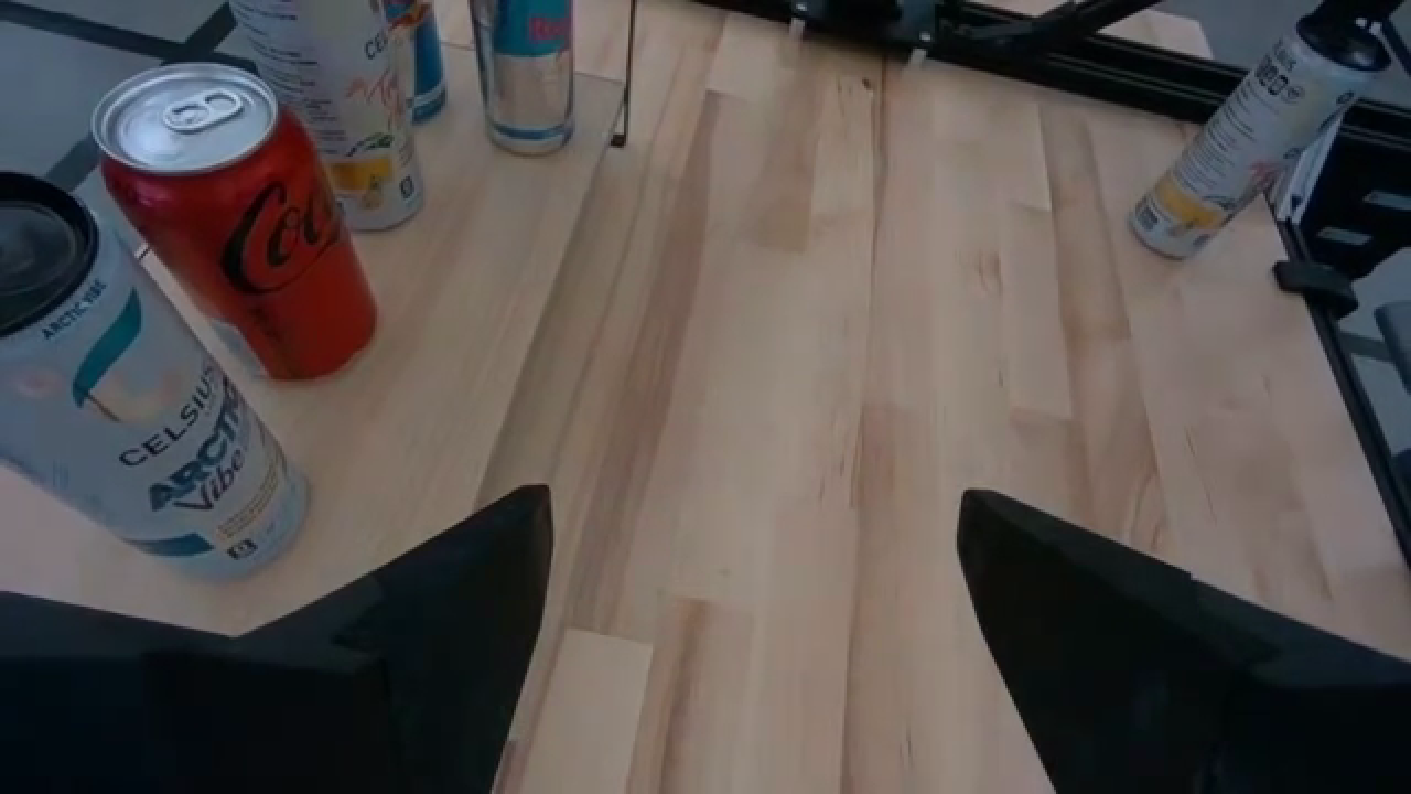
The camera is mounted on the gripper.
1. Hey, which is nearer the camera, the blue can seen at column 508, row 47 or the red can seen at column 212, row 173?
The red can.
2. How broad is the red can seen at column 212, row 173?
6.7 centimetres.
